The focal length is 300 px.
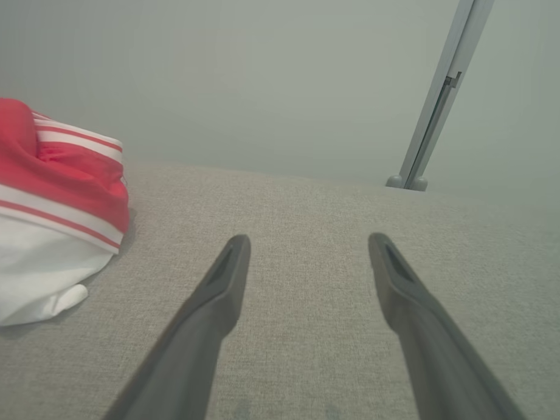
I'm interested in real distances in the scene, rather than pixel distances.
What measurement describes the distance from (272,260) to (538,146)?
0.822m

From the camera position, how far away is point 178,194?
0.333 m

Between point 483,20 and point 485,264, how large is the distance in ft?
1.830

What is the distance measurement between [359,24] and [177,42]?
0.353 m

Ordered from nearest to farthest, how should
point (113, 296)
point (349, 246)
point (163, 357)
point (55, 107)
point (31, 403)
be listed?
point (163, 357) → point (31, 403) → point (113, 296) → point (349, 246) → point (55, 107)

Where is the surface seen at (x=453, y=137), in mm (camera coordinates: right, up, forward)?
(423, 177, 685)

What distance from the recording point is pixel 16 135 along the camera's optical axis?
18.4 centimetres

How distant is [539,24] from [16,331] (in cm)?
89.2

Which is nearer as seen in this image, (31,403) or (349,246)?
(31,403)

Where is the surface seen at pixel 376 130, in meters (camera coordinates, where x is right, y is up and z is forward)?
(0.224, 0.184, 0.673)

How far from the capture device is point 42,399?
16.2 cm

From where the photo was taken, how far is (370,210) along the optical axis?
0.323m

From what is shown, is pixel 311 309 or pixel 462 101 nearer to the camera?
pixel 311 309

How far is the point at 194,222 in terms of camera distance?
0.946 feet

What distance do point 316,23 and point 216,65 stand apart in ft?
0.703

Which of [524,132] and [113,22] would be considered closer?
[113,22]

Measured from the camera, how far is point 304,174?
0.736m

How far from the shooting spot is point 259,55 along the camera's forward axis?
591 mm

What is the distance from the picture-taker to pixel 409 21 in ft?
1.783

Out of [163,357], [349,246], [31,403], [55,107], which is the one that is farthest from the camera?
[55,107]

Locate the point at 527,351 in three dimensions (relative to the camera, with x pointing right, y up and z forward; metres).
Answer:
(0.170, -0.098, 0.186)

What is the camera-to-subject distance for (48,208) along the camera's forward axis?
192mm

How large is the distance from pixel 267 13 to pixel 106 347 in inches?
23.02
